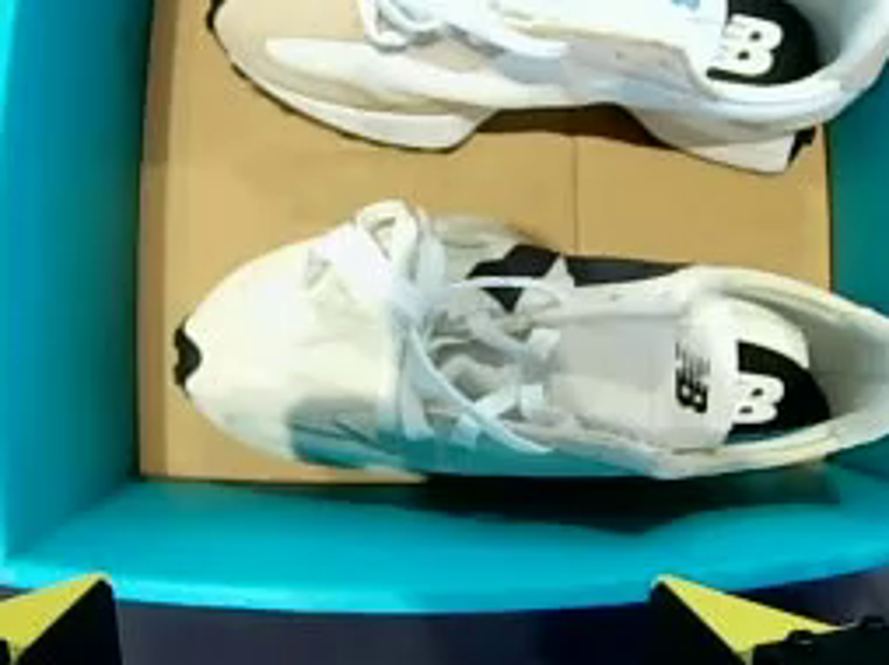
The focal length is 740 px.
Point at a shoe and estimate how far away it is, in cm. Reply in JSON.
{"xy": [411, 337], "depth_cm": 24.8}
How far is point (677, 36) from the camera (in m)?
0.239
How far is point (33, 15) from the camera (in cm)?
21.3
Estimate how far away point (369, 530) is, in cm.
25.9
